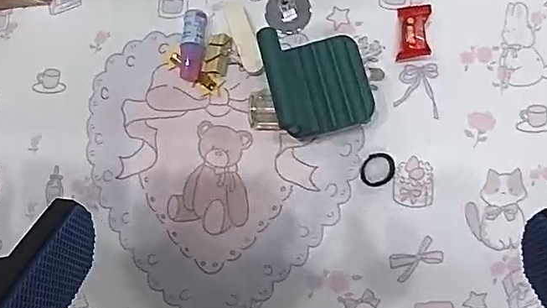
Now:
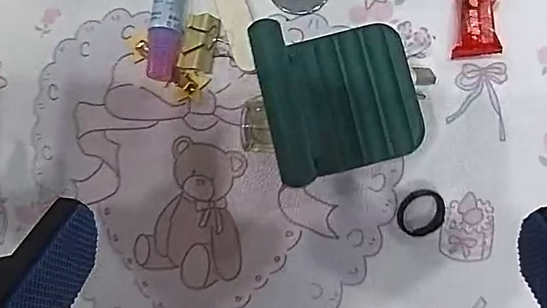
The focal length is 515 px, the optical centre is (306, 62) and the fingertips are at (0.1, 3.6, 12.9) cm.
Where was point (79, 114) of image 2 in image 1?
[126, 108]
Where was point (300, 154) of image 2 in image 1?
[291, 128]
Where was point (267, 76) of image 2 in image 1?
[268, 69]
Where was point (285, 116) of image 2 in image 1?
[280, 99]
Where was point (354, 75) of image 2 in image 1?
[327, 72]
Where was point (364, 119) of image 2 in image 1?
[335, 103]
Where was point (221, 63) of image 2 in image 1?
[233, 68]
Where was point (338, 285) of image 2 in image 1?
[320, 226]
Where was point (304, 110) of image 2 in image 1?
[293, 96]
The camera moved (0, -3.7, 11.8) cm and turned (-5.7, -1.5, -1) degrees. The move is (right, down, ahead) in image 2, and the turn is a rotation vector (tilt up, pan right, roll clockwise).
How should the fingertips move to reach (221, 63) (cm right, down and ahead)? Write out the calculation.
Match in image 1: (233, 68)
Lens distortion: small
Without the rotation = (233, 68) rotated by (5.7, 1.5, 1) degrees = (247, 16)
Shift in y = 16 - 63 = -47 px
Pixels from centre = 16 - 62 = -46 px
Depth = (focal length * move down - pixels from centre * move ahead) / shift = (515 * (-3.7) - (-46) * 11.8) / (-47) = (-1905.5 - (-542.8)) / (-47) = -1362.7 / (-47) = 29.0 cm
Right of the camera = (x - centre x) * depth / focal length = (221 - 306) * 29.0 / 515 = -4.8 cm
Down from the camera = (y - centre y) * depth / focal length = (63 - 62) * 29.0 / 515 = 0.1 cm
Offset = (right, down, depth) - fingertips = (-4.8, 0.1, 29.0) - (0.1, 3.6, 12.9) = (-4.9, -3.5, 16.1) cm
Would closing now pinch that exact spot? no
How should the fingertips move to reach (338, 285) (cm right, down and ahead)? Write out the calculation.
Match in image 1: (320, 226)
Lens distortion: too large to triangulate
Estimated depth: about 26.5 cm
Right of the camera: about 1.8 cm
Down from the camera: about 12.3 cm
Offset = (right, down, depth) - fingertips = (1.8, 12.3, 26.5) - (0.1, 3.6, 12.9) = (1.7, 8.7, 13.6) cm
Would closing now pinch that exact spot? no
